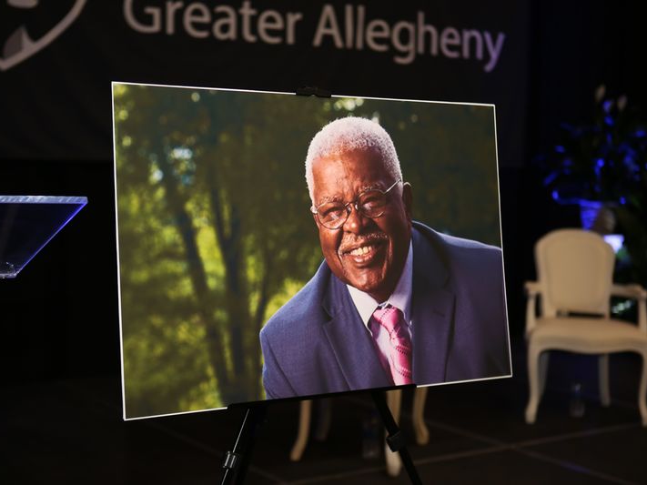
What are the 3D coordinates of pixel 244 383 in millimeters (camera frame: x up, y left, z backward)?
(-405, 227, -2569)

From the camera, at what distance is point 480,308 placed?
115 inches

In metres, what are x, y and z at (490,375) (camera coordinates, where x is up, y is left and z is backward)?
(-0.43, -0.54, -2.88)

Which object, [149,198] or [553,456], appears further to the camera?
[553,456]

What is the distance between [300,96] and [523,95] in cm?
406

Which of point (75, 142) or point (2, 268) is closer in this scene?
point (2, 268)

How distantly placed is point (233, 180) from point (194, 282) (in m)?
0.32

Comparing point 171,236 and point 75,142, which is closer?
point 171,236

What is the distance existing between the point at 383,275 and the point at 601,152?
4.11 metres

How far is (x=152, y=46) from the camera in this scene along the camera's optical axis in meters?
5.13

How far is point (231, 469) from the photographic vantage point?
2425 mm

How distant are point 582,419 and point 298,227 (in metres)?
2.61

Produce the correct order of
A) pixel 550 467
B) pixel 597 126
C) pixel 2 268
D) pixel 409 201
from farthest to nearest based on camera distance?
pixel 597 126, pixel 550 467, pixel 409 201, pixel 2 268

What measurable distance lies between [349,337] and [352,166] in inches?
20.3

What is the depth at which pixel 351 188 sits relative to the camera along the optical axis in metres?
2.67

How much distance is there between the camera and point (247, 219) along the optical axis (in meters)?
2.62

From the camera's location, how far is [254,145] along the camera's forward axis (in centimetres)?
265

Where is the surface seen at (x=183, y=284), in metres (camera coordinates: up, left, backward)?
(-0.12, 0.39, -2.52)

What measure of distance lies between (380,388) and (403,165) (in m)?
0.71

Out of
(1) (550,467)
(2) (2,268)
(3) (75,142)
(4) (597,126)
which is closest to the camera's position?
(2) (2,268)

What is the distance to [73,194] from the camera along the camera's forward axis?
17.3 feet

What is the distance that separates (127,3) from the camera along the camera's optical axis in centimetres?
504

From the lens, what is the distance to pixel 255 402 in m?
2.56
